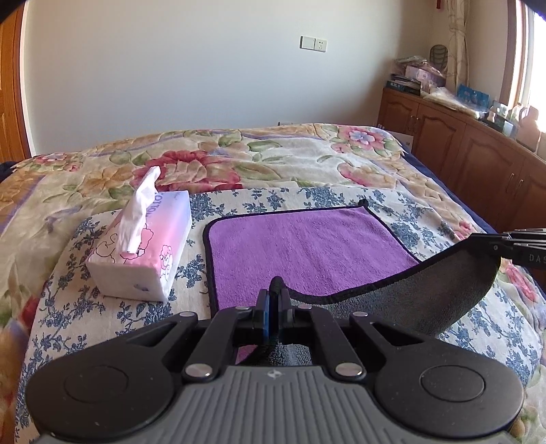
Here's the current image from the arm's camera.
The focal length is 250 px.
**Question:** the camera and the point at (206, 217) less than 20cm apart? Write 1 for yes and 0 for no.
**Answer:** 0

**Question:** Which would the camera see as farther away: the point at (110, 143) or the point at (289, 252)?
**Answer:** The point at (110, 143)

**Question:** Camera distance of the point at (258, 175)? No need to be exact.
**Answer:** ~57cm

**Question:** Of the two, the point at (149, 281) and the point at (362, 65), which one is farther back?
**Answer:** The point at (362, 65)

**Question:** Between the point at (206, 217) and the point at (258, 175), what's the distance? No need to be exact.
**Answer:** ~23cm

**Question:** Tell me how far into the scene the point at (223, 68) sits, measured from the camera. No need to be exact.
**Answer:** ~121cm

